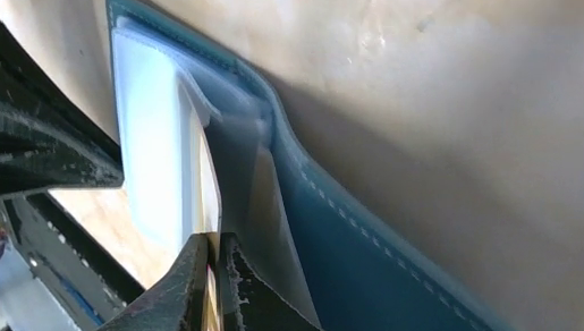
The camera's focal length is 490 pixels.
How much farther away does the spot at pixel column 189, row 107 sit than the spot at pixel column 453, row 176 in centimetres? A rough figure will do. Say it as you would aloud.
Four centimetres
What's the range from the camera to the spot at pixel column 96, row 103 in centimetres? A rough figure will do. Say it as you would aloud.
Twenty-one centimetres
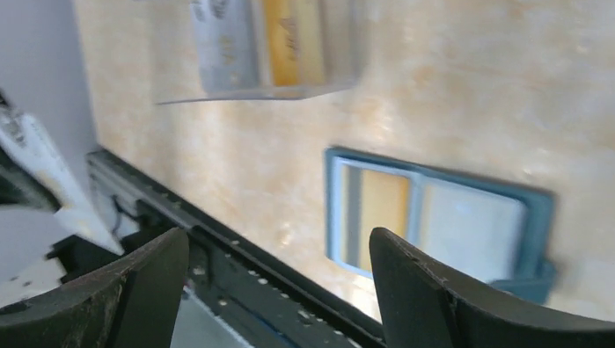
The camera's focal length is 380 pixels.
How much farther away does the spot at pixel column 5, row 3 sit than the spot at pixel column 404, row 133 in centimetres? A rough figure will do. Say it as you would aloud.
Twenty-nine centimetres
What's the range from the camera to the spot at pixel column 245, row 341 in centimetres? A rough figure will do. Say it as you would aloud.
Forty-nine centimetres
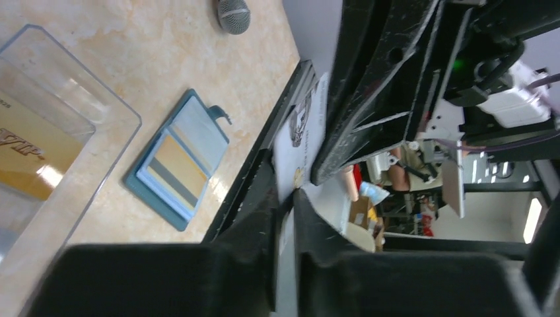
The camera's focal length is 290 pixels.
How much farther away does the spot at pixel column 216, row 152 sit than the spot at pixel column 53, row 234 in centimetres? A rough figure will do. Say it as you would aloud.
Nineteen centimetres
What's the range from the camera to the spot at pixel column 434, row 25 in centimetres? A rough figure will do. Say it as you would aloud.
Sixteen centimetres
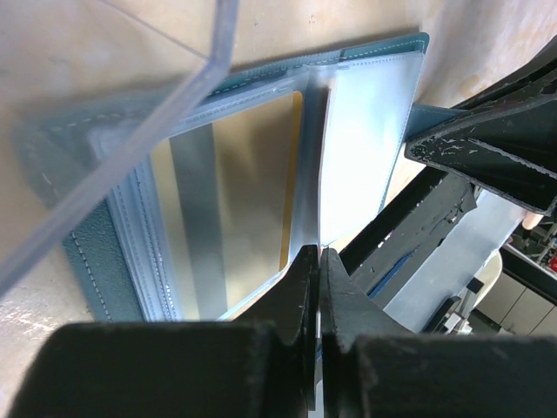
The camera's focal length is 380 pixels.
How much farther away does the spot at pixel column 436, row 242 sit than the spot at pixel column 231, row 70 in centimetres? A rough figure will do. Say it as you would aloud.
Twenty-six centimetres
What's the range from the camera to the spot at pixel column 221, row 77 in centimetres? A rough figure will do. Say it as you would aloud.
Eleven centimetres
